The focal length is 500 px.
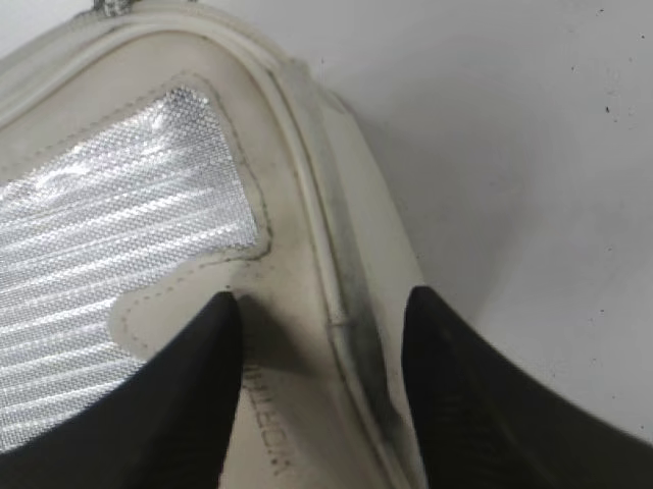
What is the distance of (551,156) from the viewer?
8.79 inches

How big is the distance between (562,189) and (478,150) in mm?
41

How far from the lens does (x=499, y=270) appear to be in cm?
23.6

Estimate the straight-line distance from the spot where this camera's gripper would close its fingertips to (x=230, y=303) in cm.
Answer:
2.5

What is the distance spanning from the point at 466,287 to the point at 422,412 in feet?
0.473

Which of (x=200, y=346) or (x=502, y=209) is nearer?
(x=200, y=346)

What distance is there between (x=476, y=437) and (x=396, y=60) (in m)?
0.193

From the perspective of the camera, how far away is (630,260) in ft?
0.733

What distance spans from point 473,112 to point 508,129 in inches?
0.67

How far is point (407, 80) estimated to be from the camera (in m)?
0.231

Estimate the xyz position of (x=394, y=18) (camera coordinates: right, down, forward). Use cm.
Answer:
(3.0, -9.4, 22.8)

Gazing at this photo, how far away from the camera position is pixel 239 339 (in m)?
0.115

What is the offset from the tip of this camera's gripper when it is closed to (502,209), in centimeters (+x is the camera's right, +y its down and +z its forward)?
(8.1, -3.3, 11.0)

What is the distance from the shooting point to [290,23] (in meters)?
0.235

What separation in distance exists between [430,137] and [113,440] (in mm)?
196

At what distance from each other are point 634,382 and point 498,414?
0.665ft

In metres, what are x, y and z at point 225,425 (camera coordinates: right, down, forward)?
(-0.021, 0.041, 0.105)

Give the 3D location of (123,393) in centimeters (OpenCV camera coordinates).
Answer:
(-3.1, 2.6, 7.7)

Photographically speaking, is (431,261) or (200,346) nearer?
(200,346)

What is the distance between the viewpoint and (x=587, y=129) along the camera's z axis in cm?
21.9

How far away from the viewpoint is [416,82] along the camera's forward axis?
23.1cm

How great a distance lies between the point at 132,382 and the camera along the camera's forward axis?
8.0 cm

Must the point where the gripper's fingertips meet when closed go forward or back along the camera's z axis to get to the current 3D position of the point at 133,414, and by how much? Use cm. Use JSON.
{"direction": "back", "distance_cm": 5.0}

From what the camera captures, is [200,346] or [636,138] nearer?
[200,346]

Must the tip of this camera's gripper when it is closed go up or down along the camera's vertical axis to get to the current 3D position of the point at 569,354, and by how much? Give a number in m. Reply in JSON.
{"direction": "down", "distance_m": 0.034}
